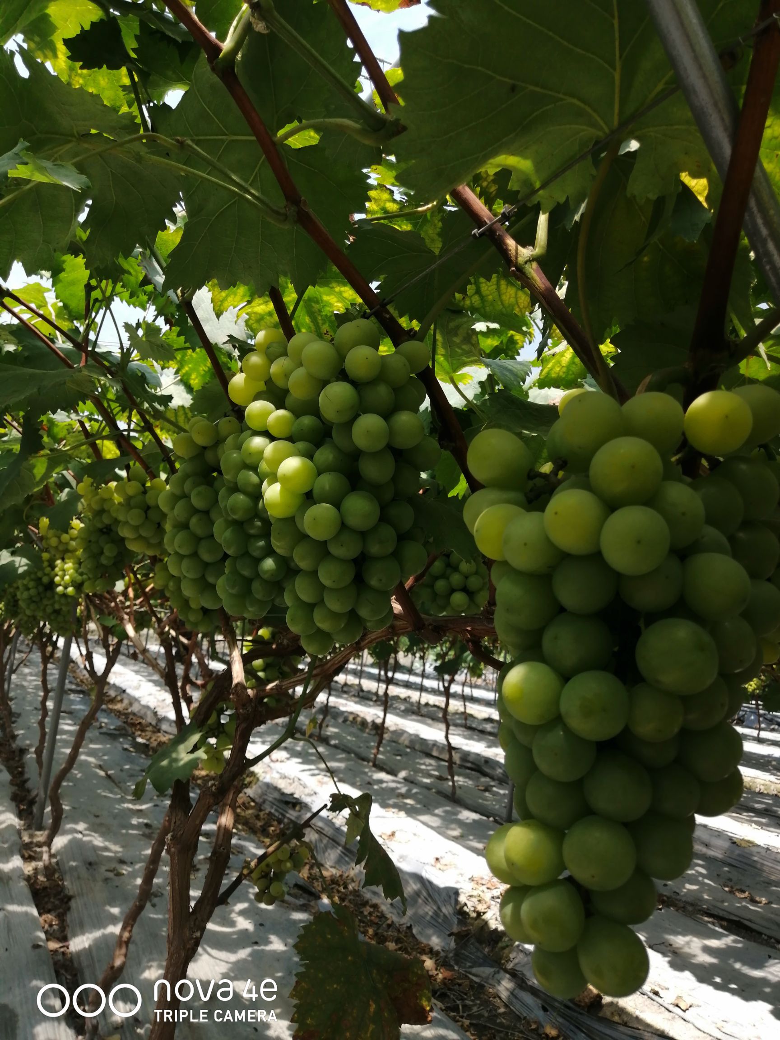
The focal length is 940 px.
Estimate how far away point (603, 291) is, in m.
0.504
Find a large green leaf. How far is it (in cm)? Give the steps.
Position in the image: (238, 221)
Edges: (192, 78), (309, 284)
Span in pixels = √((309 - 192)² + (284 - 78)²) = 237 px
Actual span ≈ 13.5 cm
Depth = focal length · actual span / span in pixels = 940 · 13.5 / 237 = 53.5 cm
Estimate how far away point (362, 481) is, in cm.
43.2
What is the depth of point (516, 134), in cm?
40.1
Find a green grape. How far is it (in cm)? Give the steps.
Position in the image: (677, 656)
Edges: (638, 640), (717, 673)
Span in pixels = √((717 - 638)² + (673 - 640)²) = 86 px
Actual span ≈ 2.6 cm
Depth = focal length · actual span / span in pixels = 940 · 2.6 / 86 = 28.4 cm
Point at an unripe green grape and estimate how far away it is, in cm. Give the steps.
Position in the image: (634, 540)
Edges: (610, 565), (658, 515)
Span in pixels = √((658 - 610)² + (565 - 515)²) = 69 px
Actual span ≈ 2.2 cm
Depth = focal length · actual span / span in pixels = 940 · 2.2 / 69 = 30.0 cm
